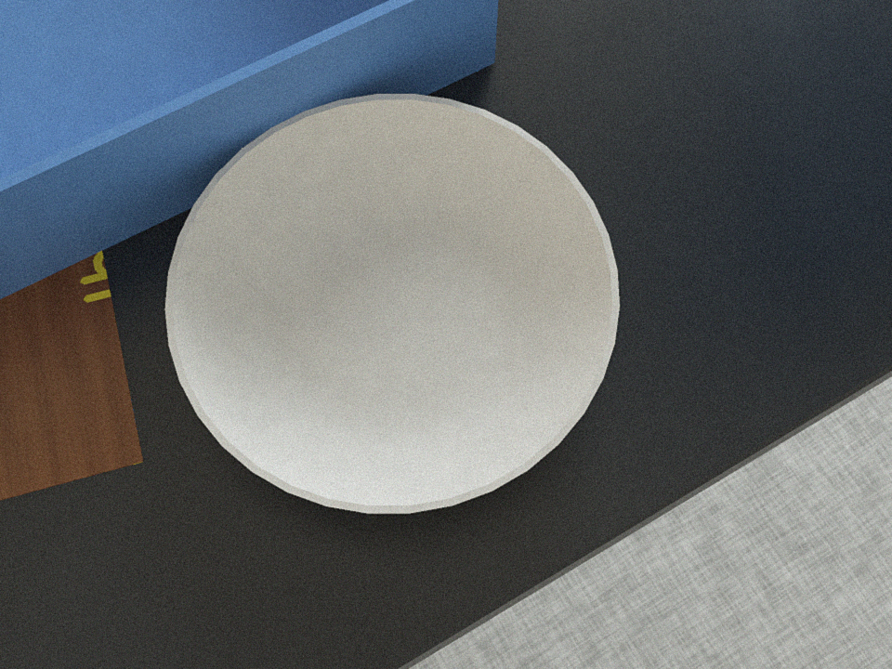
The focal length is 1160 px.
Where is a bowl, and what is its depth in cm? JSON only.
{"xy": [392, 303], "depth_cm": 50.6}
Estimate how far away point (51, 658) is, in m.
0.458
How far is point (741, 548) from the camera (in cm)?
136.9
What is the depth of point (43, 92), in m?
0.545
